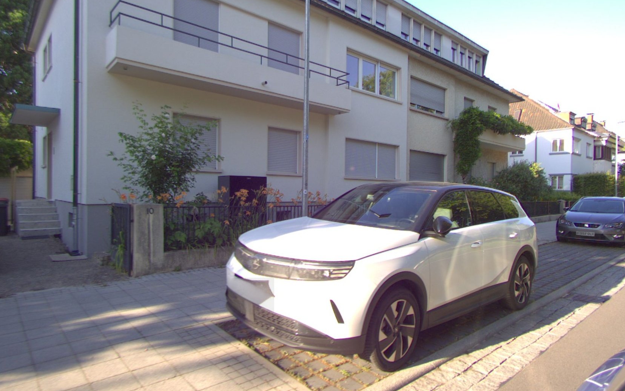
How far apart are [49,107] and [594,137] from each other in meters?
43.6

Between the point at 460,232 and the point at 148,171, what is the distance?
588cm

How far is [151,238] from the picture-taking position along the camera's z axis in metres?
6.11

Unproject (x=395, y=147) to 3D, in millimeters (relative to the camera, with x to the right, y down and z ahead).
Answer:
(3348, -1883, 15416)

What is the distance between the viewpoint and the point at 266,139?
1110cm

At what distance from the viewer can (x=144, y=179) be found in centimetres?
716

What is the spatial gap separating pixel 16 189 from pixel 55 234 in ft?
29.9

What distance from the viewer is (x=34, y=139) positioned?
14825mm

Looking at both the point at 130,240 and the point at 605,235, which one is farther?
the point at 605,235

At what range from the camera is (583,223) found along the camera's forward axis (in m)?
11.5

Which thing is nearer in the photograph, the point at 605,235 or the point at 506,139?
the point at 605,235

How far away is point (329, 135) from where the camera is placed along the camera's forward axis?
498 inches

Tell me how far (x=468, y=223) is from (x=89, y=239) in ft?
24.7

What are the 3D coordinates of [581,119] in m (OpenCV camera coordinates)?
(27.74, -7.51, 39.91)

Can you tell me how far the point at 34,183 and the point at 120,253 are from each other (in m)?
12.1

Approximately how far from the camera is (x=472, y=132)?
17.6 metres

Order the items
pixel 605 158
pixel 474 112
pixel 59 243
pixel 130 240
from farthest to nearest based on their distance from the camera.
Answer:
1. pixel 605 158
2. pixel 474 112
3. pixel 59 243
4. pixel 130 240

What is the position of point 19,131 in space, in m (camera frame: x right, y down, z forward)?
(-16.14, -3.38, 19.94)

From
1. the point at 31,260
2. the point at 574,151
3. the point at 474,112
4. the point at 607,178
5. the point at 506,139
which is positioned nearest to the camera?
the point at 31,260

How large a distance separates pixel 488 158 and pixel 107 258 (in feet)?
67.4

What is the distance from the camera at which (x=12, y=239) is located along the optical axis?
9.34 meters

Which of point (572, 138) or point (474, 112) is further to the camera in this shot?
point (572, 138)

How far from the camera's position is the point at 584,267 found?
7.95m
